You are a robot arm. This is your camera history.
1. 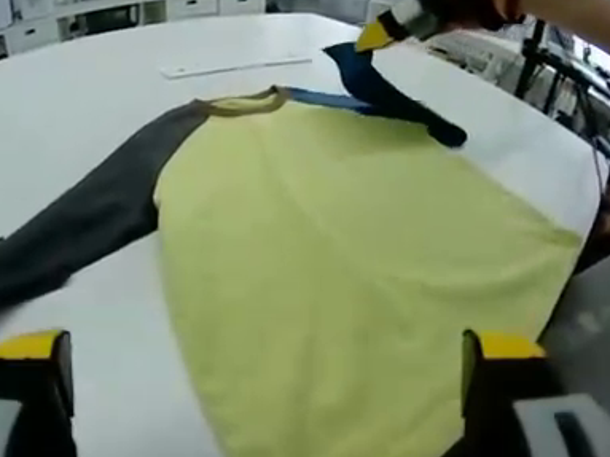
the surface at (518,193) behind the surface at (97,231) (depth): 0.12 m
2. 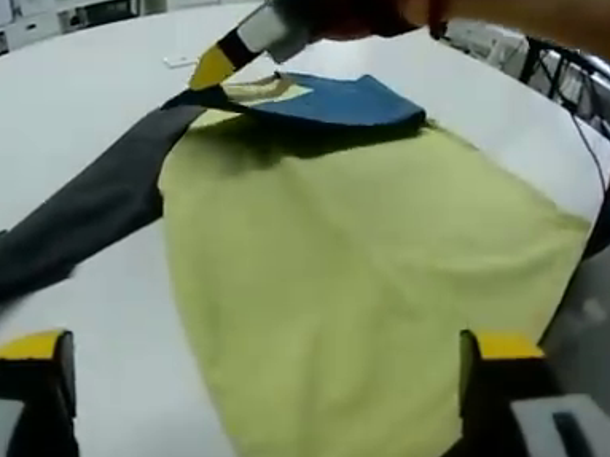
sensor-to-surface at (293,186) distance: 0.28 m
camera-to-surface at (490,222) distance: 0.27 m
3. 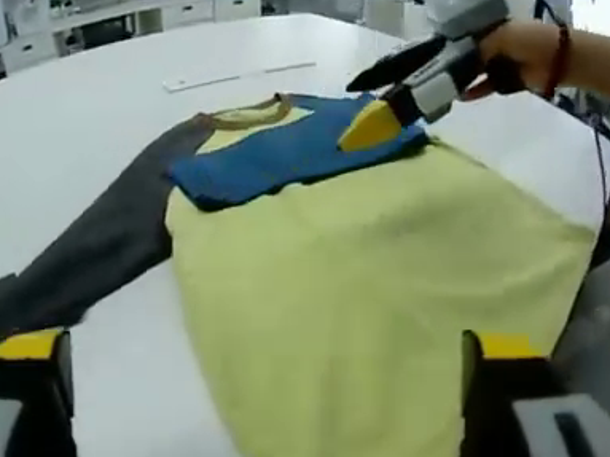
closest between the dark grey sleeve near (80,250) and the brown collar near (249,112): The dark grey sleeve
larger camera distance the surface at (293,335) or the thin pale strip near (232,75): The thin pale strip near (232,75)
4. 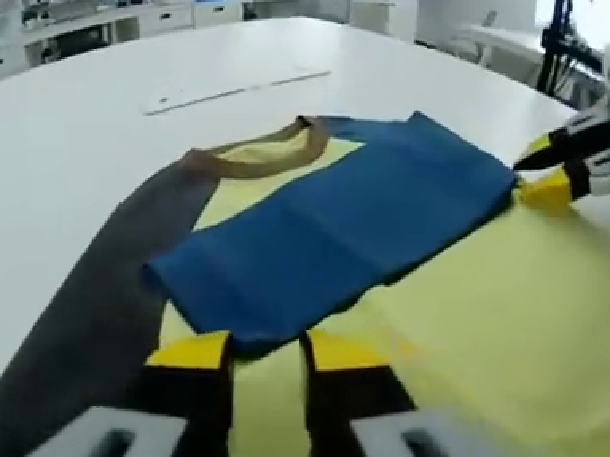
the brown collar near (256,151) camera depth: 0.28 m
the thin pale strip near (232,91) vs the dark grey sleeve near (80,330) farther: The thin pale strip
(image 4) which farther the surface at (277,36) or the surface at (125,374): The surface at (277,36)
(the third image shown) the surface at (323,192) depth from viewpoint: 0.31 m
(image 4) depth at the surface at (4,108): 0.39 m
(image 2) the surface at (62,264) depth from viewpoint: 0.19 m
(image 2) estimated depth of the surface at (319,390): 0.17 m
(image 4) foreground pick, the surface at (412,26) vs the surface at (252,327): The surface at (252,327)
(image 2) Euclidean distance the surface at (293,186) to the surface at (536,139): 0.41 m
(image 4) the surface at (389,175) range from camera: 0.27 m
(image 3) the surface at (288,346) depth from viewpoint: 0.20 m
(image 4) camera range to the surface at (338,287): 0.18 m
